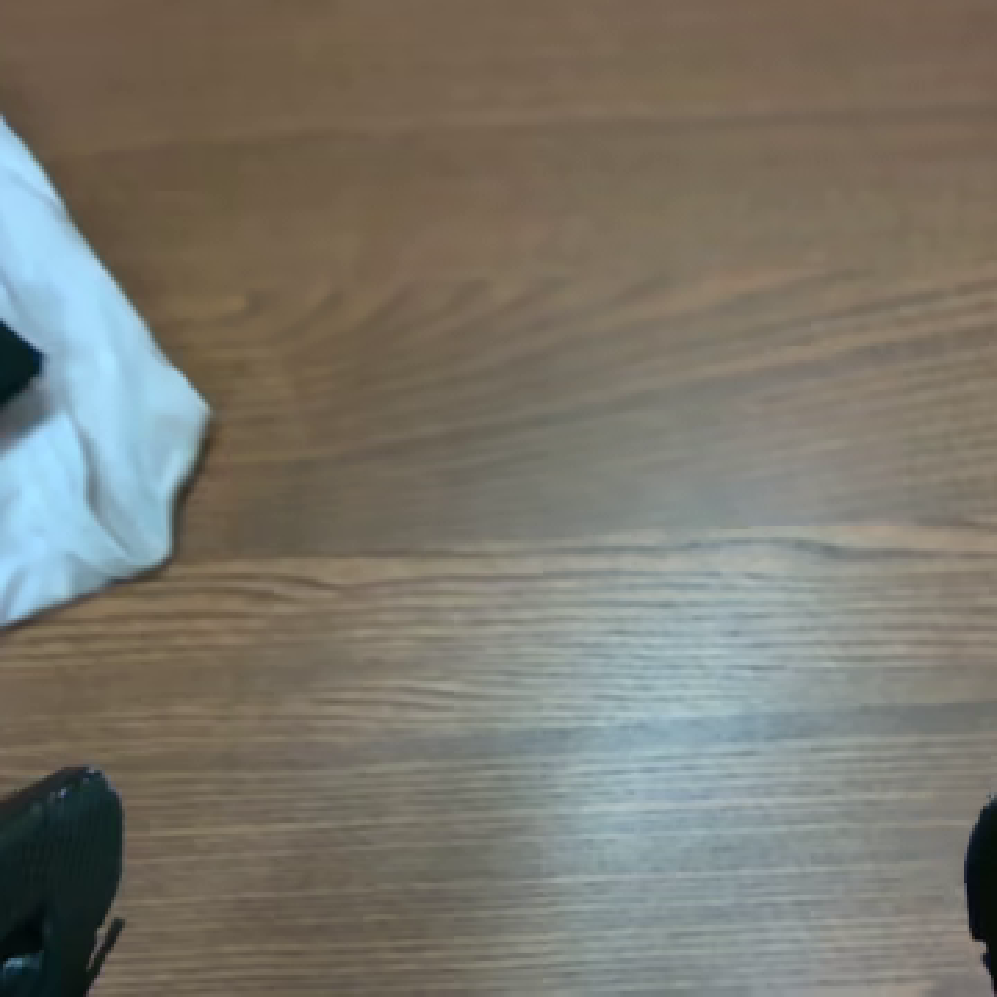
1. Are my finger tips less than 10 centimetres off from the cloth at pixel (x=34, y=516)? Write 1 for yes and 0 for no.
0
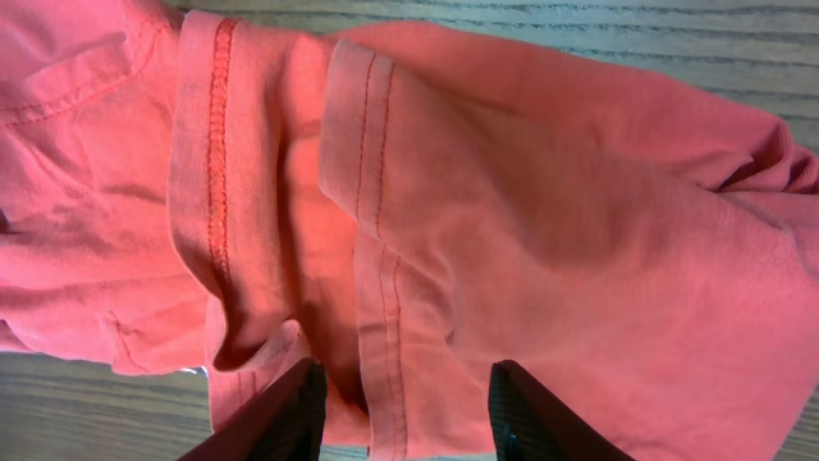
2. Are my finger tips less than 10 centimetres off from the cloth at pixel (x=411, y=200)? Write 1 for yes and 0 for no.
1
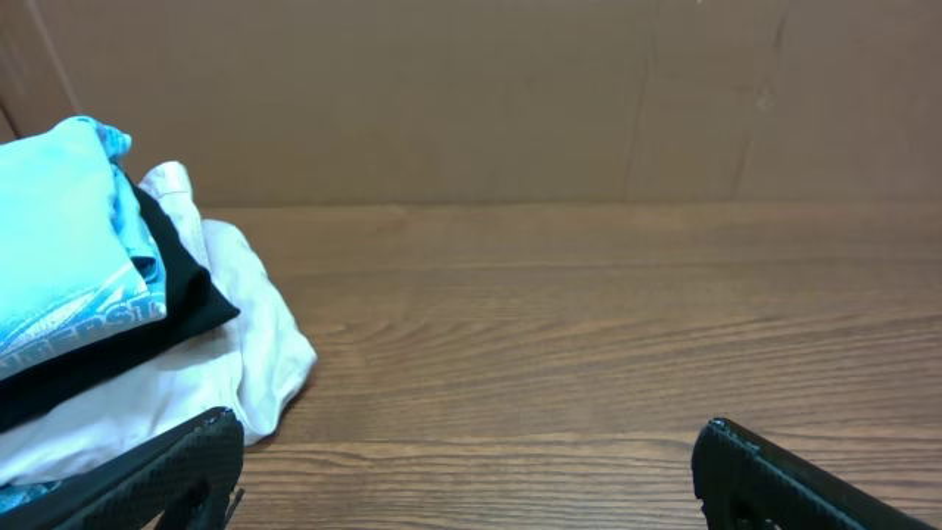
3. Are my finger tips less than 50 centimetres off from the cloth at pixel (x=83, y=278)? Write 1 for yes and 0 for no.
1
